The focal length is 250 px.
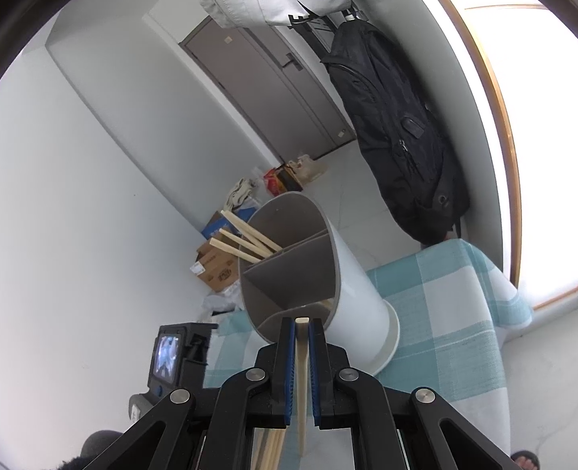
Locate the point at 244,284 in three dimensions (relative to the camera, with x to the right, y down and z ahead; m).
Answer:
(-0.045, 0.049, 0.242)

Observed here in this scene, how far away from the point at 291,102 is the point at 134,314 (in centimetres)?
222.6

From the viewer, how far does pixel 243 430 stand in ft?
0.153

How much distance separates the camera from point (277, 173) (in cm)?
197.2

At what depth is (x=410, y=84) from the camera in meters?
0.300

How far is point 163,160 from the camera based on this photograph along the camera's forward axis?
144.5 centimetres

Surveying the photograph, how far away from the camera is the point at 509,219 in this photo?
0.229 meters

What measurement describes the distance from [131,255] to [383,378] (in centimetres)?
122.4

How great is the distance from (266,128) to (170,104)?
1080 mm

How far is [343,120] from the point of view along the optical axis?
7.312 ft

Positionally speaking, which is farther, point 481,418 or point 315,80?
point 315,80

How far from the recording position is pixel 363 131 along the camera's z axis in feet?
1.197

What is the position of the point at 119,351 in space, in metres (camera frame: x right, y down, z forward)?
(-0.764, 0.483, 0.808)

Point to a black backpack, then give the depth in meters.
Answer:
(399, 131), 0.330 meters

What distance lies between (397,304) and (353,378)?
0.741 ft

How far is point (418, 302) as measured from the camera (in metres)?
0.245

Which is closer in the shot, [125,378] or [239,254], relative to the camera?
[239,254]

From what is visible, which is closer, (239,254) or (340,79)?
(239,254)
